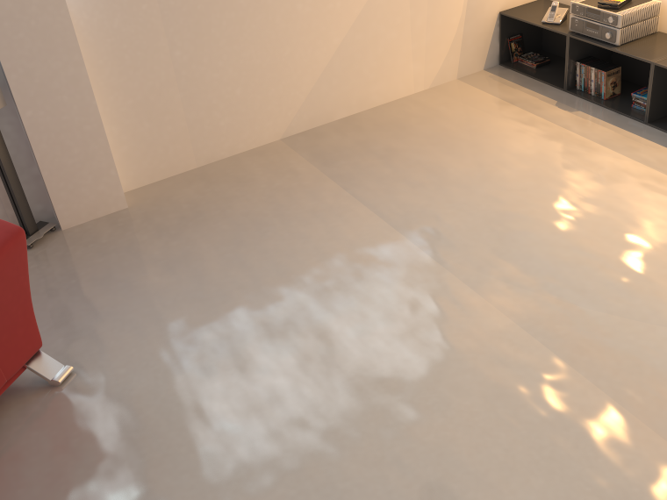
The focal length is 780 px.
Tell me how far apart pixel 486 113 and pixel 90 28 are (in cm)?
252

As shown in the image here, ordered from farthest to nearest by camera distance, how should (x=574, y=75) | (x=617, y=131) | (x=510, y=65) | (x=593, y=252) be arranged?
(x=510, y=65) > (x=574, y=75) > (x=617, y=131) > (x=593, y=252)

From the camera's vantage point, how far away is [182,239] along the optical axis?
4267mm

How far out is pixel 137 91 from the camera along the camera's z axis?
455 centimetres

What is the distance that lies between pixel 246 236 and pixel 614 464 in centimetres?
224

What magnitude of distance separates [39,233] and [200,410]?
185cm

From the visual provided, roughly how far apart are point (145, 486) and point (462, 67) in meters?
3.91

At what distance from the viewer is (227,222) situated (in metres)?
4.36

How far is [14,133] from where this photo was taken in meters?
4.31

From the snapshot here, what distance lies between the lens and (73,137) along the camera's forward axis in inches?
169

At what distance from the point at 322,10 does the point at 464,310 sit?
7.77 ft

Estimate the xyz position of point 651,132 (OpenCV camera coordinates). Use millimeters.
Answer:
(1895, -698, 4659)

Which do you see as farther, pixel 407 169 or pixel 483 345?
pixel 407 169

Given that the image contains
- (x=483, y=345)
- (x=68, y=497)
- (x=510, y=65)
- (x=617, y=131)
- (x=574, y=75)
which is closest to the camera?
(x=68, y=497)

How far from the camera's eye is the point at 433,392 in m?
3.09

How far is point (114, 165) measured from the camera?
447 cm

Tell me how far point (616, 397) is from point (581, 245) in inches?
40.5

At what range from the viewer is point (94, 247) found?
4296mm

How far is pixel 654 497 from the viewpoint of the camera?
2.58 metres

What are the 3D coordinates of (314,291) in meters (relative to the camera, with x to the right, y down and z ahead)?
(-0.09, 0.20, 3.73)

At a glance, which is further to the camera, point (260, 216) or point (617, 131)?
point (617, 131)

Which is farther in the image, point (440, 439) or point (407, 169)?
point (407, 169)

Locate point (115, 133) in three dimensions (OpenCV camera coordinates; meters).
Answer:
(-1.29, -0.69, 4.60)
